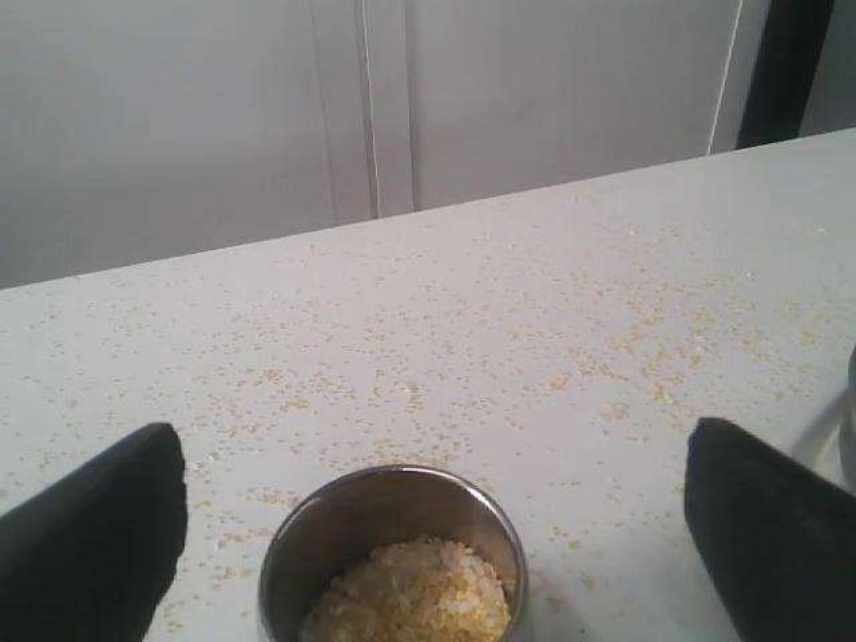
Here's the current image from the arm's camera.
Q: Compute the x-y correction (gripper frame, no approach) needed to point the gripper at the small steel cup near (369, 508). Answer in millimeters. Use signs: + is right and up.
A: (-19, -58)
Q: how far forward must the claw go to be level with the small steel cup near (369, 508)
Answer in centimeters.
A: 6.1
